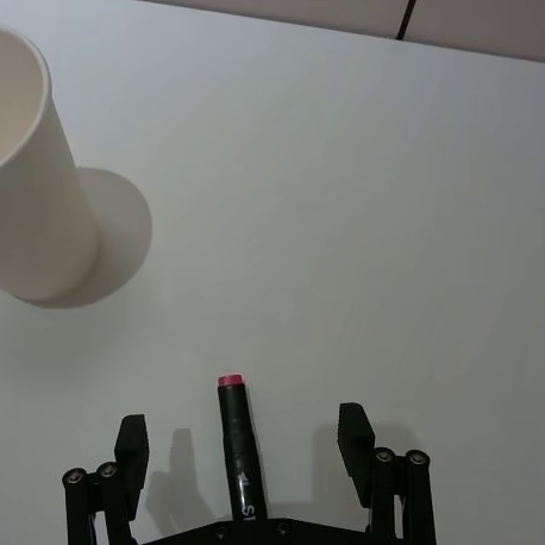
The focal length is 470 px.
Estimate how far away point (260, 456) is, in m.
0.229
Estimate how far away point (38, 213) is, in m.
0.195
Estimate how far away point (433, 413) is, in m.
0.237
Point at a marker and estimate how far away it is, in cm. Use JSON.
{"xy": [240, 451], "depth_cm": 21.7}
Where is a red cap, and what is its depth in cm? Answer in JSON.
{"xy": [227, 380], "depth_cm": 23.4}
